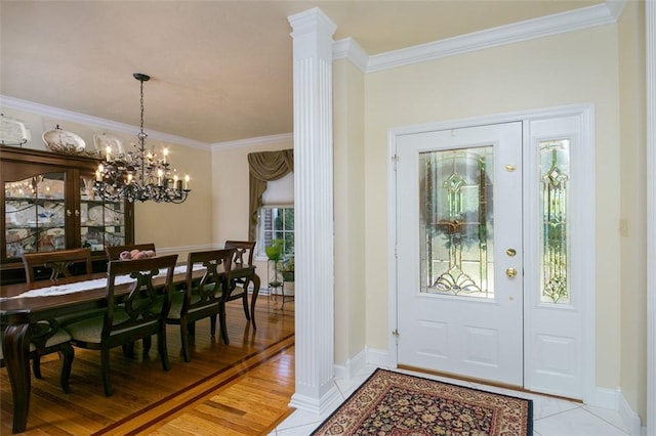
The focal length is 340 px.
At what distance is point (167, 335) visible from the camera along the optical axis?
4.05 m

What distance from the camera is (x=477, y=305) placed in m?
2.76

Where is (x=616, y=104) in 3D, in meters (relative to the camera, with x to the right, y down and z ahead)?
(2.00, -0.79, 2.34)

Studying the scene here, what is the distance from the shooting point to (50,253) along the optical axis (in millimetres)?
3426

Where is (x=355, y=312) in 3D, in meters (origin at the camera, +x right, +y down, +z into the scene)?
(0.24, 0.82, 2.94)

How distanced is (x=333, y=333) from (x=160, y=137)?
4591 millimetres

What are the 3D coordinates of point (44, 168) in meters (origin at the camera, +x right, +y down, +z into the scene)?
(-3.21, -0.56, 3.83)

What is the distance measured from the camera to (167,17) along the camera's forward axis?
93.4 inches

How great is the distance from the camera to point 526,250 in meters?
2.60

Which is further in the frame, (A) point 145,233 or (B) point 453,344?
(A) point 145,233

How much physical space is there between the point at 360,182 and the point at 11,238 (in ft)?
12.3

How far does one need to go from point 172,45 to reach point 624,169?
345 centimetres

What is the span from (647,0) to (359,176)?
6.66 ft

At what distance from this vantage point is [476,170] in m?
2.79

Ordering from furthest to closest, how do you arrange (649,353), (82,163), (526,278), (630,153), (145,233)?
1. (145,233)
2. (82,163)
3. (526,278)
4. (630,153)
5. (649,353)

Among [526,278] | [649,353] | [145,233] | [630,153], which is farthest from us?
[145,233]

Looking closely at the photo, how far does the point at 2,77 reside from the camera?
130 inches

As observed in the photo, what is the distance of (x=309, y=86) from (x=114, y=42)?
1.66 meters

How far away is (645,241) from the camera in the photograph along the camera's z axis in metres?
1.91

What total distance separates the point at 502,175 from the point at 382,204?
3.27 feet

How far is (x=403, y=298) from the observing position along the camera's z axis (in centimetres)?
302

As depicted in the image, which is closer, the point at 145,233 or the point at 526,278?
the point at 526,278

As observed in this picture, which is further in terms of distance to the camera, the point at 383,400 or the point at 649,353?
the point at 383,400
